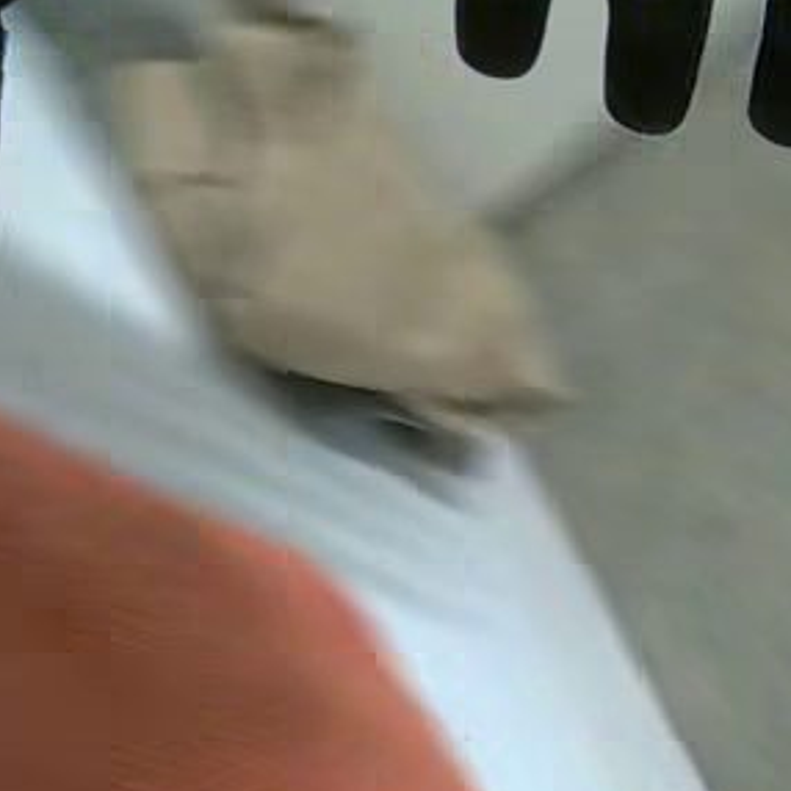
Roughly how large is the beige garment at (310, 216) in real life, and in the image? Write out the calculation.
Actual size ≈ 21.7 cm
Opposite edges: (203, 58), (452, 424)
Size in the image = √((452 - 203)² + (424 - 58)²) = 443 px
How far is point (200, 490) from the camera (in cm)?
37.1
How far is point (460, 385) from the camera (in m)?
0.491
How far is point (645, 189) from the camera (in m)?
0.879
